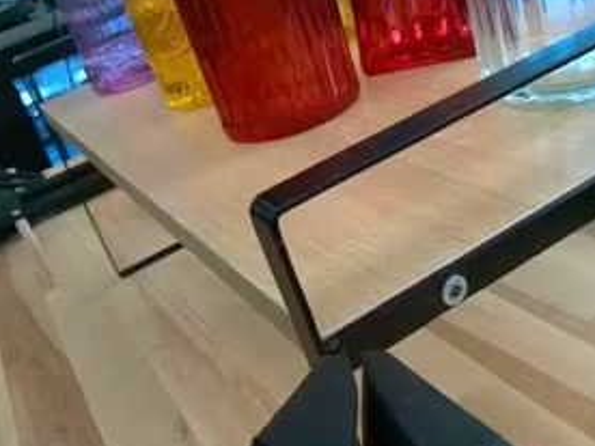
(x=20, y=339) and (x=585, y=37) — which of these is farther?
(x=20, y=339)

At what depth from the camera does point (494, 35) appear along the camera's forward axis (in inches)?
9.02

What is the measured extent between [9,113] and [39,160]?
0.275 feet

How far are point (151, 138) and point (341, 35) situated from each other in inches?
4.09

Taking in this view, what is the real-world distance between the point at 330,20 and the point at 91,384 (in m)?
0.277

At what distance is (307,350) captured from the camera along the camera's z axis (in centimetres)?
15.7

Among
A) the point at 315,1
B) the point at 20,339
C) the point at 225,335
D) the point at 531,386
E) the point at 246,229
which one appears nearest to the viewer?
the point at 246,229

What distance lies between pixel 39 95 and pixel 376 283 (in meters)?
1.037

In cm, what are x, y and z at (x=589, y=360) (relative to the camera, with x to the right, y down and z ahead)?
(13.7, 6.5, 32.7)

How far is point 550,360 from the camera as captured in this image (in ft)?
1.099

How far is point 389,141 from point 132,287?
418 millimetres

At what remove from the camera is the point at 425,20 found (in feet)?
0.963

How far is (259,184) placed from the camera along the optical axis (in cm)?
24.2

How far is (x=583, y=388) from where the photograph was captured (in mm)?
314

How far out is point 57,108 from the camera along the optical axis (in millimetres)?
463

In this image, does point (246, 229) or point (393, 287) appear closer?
point (393, 287)

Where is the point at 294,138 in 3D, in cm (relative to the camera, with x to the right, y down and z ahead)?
(-0.1, -3.2, 27.2)

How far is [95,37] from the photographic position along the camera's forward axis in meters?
0.431

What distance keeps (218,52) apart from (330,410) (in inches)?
8.45

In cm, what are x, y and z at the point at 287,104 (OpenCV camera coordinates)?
(-0.4, -4.6, 27.6)

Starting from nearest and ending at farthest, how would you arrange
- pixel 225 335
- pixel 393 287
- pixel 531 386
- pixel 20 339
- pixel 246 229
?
pixel 393 287, pixel 246 229, pixel 531 386, pixel 225 335, pixel 20 339

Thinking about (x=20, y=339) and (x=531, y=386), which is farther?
(x=20, y=339)

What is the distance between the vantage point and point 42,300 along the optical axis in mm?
558
